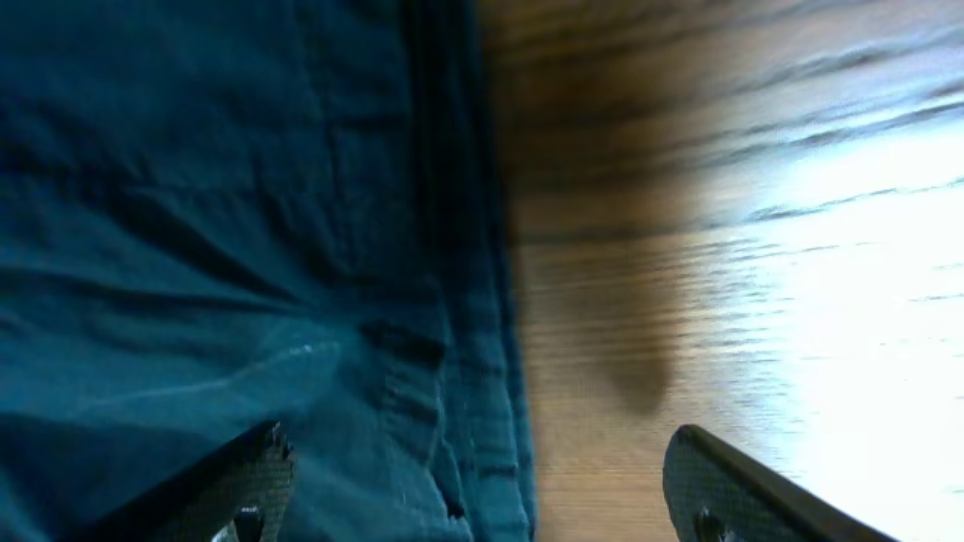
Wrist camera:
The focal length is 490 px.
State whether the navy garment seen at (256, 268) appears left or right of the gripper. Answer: left
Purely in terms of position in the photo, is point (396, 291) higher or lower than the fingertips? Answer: higher
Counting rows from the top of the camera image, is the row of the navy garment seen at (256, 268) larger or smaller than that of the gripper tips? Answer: smaller
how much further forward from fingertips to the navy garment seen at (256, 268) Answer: about 1.6 centimetres
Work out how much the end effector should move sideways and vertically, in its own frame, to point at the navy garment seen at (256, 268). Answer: left 4.4 centimetres, then up 3.1 centimetres
